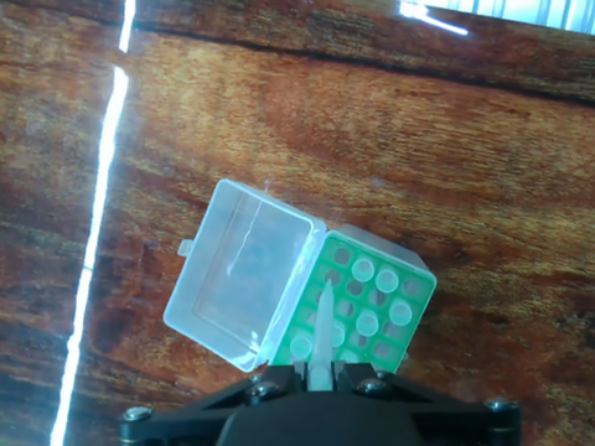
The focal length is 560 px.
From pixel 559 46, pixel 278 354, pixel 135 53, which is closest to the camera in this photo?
pixel 278 354

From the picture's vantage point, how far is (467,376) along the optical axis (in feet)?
1.720

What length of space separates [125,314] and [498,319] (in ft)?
1.180

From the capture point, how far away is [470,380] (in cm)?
52.4

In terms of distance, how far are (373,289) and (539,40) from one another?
283mm

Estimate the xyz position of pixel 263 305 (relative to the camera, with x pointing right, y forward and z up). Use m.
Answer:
(-0.031, 0.508, -0.074)

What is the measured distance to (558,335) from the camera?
0.510 meters

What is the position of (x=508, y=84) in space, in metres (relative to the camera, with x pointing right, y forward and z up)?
(0.191, 0.497, 0.125)

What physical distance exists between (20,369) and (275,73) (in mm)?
390

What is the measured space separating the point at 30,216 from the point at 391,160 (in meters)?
0.355

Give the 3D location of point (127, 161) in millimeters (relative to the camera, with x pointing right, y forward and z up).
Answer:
(-163, 549, 59)

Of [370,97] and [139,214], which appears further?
[139,214]

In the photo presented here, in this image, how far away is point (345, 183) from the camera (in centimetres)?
52.4

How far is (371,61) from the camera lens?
0.511m

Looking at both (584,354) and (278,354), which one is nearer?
(278,354)

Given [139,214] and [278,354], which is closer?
[278,354]

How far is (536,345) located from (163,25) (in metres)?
0.459

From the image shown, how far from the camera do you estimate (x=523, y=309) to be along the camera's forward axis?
1.680 ft

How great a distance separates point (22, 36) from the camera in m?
0.550

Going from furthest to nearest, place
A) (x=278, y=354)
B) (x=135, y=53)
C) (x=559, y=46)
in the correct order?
(x=135, y=53)
(x=559, y=46)
(x=278, y=354)

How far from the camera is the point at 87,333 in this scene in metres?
0.570

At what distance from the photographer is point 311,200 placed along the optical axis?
0.529m

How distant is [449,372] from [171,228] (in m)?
0.299
